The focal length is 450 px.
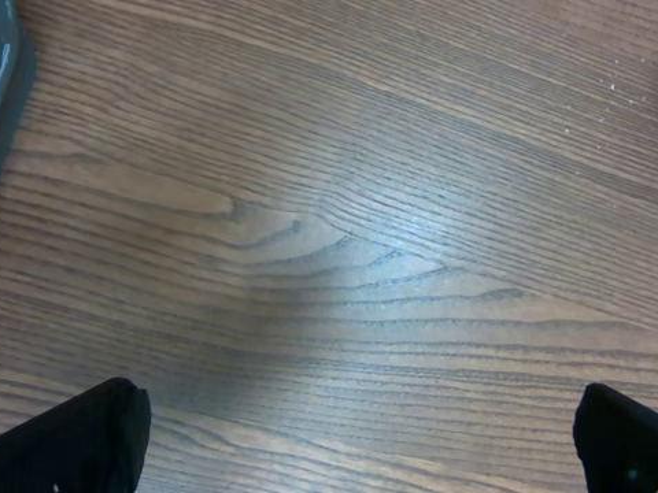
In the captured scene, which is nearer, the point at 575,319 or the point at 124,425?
the point at 124,425

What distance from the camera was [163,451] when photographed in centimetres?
25.3

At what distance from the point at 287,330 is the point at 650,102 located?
28.4cm

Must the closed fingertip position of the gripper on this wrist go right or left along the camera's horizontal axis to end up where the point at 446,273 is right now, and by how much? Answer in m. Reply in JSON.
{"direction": "right", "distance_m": 0.068}

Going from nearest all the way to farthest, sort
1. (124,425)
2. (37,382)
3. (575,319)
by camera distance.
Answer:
1. (124,425)
2. (37,382)
3. (575,319)

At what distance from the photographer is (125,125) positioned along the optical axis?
249 mm

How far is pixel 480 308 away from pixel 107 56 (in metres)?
0.26

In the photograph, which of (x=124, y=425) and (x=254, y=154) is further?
(x=254, y=154)

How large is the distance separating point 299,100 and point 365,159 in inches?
2.01

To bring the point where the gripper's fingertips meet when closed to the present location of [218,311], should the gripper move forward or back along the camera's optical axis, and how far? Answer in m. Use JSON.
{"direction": "forward", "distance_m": 0.160}

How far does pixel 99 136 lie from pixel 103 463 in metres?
0.21

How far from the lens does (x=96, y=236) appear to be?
0.812 ft

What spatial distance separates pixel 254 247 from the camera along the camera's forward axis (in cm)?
25.7

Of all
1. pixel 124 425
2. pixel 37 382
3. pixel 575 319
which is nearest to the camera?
pixel 124 425

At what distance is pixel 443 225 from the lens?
0.27 meters

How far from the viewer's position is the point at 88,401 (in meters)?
0.08

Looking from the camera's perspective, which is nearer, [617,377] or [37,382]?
[37,382]

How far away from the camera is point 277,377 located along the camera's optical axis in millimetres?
260

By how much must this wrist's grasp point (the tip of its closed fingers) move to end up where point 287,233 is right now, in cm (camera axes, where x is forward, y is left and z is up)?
(16.4, 2.8, 4.2)

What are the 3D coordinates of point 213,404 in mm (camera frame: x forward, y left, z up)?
(255, 65, -90)

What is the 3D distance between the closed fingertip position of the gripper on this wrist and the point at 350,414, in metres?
0.18

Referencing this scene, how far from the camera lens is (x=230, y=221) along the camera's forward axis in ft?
0.84

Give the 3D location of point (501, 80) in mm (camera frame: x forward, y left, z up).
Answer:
(274, -109, 105)

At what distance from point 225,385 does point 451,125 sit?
0.20 metres

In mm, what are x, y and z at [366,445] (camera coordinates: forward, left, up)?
(266, -23, -120)

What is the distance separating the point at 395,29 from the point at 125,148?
17.1cm

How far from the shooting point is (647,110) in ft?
0.94
